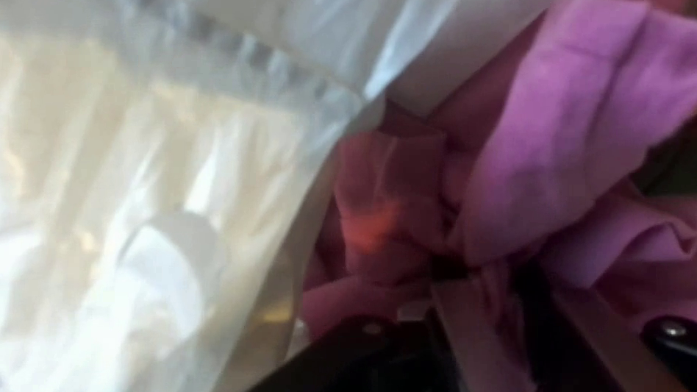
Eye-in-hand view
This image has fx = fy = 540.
The distance from the camera to the spot at pixel (x=696, y=341) is 11.0 cm.
In camera coordinates, the spot at pixel (x=603, y=251) has a depth of 12.6 cm.
The distance between the lens and the spot at pixel (x=530, y=189) is 11.7 cm.
